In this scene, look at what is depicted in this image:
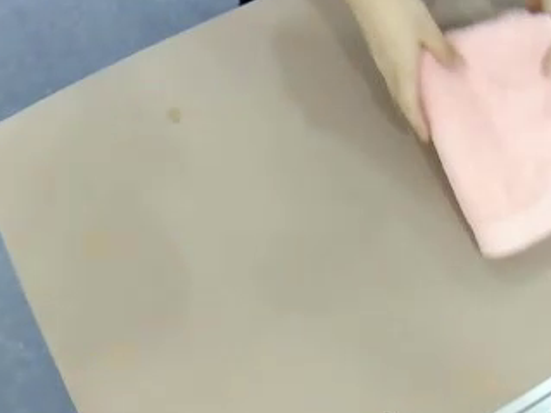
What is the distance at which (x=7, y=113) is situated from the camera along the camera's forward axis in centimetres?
167.9

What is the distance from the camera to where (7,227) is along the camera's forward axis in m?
0.718

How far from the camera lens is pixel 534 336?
28.54 inches

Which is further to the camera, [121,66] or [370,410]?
[121,66]

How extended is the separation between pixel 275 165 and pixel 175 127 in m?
0.131

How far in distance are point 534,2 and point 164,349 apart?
62.3cm

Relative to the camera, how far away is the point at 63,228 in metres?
0.722

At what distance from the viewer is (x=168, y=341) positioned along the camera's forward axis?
0.699 metres

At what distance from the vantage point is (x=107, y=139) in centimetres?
75.1

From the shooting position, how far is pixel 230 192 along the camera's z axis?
0.744 m

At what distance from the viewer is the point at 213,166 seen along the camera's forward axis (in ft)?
2.461

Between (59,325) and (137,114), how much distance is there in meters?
0.275

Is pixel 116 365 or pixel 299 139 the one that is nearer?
pixel 116 365

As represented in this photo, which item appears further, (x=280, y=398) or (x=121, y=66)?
(x=121, y=66)

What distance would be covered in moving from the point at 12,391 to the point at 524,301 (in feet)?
4.349

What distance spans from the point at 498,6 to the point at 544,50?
160 millimetres

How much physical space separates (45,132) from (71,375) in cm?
30.5

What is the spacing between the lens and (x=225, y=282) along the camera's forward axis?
71.9 cm

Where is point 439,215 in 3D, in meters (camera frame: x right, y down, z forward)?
(0.202, 0.008, 0.753)

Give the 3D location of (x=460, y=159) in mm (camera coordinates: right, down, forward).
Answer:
(213, -56, 701)

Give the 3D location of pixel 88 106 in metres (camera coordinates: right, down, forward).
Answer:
(-0.232, -0.129, 0.760)
